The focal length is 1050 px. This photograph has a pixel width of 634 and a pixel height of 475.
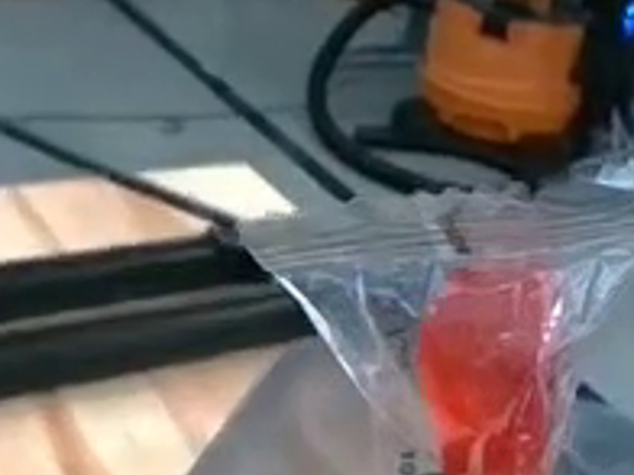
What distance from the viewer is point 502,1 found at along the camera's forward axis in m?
2.81

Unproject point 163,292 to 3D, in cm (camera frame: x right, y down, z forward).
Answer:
(-6.7, 2.6, 48.0)

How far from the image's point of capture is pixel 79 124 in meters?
2.81

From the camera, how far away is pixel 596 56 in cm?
294.2

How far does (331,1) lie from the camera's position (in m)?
4.16

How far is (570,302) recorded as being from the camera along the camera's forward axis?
0.11m

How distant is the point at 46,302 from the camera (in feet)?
1.50

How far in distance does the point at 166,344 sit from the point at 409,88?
285.7 cm

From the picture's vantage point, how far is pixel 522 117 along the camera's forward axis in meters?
2.85

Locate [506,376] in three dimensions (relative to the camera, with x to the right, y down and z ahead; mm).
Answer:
(19, 14, 105)

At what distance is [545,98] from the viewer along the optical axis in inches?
111.86

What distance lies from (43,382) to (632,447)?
0.23 m
